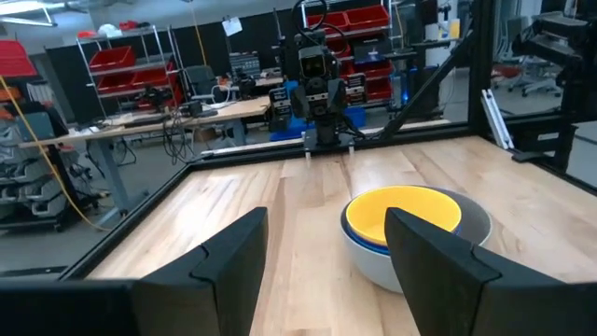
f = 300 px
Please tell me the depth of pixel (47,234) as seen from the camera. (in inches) Around 94.8 in.
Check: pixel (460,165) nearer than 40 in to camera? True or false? true
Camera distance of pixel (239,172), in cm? Pixel (239,172) sits about 74.6 cm away.
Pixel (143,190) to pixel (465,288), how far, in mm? The distance is about 3159 mm.
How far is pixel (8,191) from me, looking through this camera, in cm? Maybe 237.6 cm.
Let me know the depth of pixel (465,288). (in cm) The camera is 6.3 cm from pixel (465,288).
